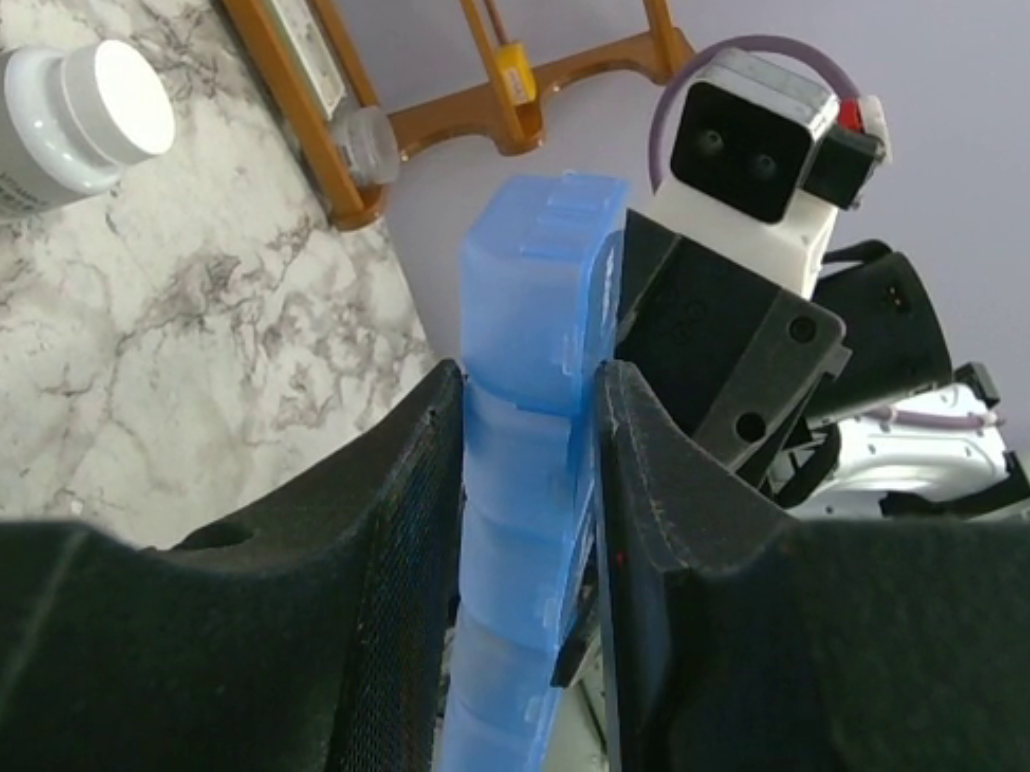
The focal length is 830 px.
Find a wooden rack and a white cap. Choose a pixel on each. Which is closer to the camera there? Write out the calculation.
Wooden rack: pixel (489, 111), depth ≈ 69.6 cm
White cap: pixel (119, 104), depth ≈ 25.7 cm
Comparison: 25.7 < 69.6
Closer: white cap
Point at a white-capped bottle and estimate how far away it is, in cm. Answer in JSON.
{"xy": [24, 132], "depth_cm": 24.8}
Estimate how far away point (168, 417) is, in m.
0.379
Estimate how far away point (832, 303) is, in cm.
31.4
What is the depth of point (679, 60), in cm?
68.0
